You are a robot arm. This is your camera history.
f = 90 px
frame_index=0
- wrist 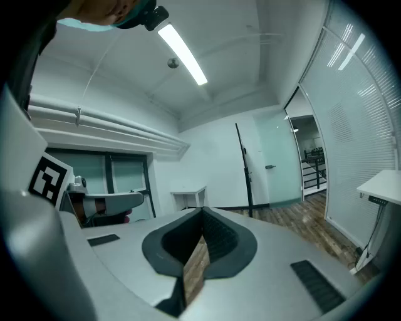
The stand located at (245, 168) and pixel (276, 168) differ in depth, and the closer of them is the stand located at (245, 168).
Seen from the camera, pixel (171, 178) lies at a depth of 2.6 meters.
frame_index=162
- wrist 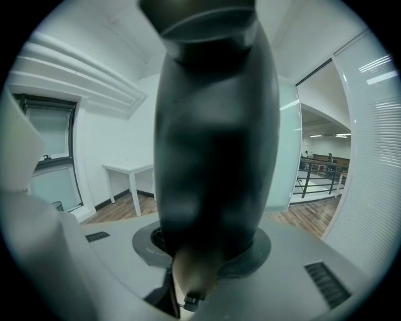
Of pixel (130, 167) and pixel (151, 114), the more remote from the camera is pixel (151, 114).
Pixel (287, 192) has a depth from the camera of 1.3 meters.
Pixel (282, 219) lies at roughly 1.2 meters from the camera.
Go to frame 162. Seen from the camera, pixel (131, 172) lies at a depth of 1.1 meters.
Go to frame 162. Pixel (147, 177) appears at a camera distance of 1.7 meters.
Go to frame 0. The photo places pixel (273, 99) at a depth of 2.0 meters.
